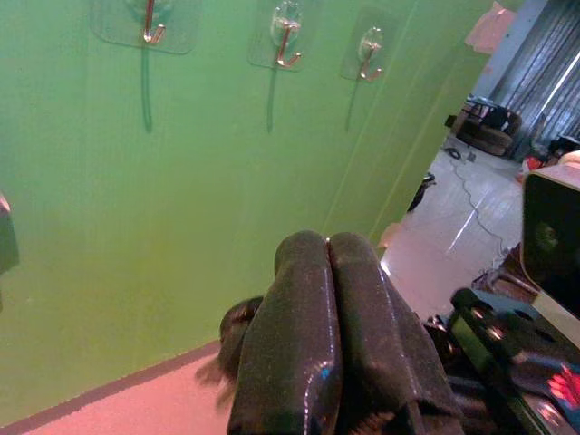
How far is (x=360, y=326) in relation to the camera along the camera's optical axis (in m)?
0.06

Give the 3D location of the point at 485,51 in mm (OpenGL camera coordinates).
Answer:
(243, 211, -458)

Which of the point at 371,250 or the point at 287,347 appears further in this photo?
the point at 371,250

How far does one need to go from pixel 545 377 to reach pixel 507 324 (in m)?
0.02

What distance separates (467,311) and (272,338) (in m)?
0.08

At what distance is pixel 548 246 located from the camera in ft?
0.36

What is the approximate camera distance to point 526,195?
113mm

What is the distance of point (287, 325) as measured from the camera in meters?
0.06

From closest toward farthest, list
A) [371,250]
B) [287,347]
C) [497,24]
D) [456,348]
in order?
1. [287,347]
2. [371,250]
3. [456,348]
4. [497,24]

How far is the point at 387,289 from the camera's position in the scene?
0.235 feet

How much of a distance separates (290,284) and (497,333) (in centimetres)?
7.0

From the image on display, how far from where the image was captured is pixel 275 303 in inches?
2.62

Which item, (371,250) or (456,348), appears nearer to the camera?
(371,250)

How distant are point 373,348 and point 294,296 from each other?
0.02 m

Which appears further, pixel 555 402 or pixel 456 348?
pixel 456 348

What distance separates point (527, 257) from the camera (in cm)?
11.9

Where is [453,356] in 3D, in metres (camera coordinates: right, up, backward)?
(0.050, -0.043, -0.115)

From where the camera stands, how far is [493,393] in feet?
0.33

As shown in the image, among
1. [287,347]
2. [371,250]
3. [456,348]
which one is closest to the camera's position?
[287,347]

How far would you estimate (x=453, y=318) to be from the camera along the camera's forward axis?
0.12 m

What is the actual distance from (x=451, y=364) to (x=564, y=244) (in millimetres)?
48

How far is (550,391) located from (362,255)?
0.207ft

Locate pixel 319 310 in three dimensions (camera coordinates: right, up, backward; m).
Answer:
(0.005, -0.016, -0.064)
